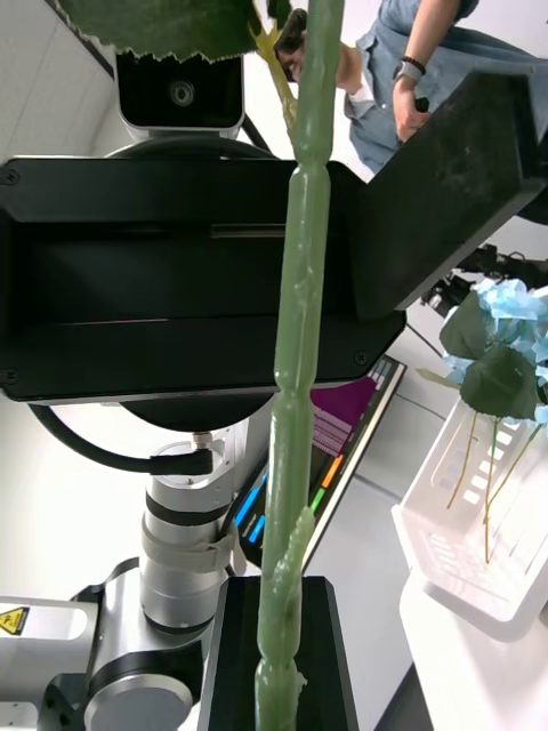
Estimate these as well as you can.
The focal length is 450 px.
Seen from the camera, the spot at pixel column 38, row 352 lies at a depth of 110 millimeters.
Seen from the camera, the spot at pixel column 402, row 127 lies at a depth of 1122 millimeters.
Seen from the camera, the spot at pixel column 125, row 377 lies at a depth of 112 millimeters.
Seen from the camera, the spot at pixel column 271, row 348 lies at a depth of 116 millimeters.
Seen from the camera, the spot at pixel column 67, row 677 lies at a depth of 341 millimeters.
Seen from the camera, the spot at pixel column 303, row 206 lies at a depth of 74 millimeters.
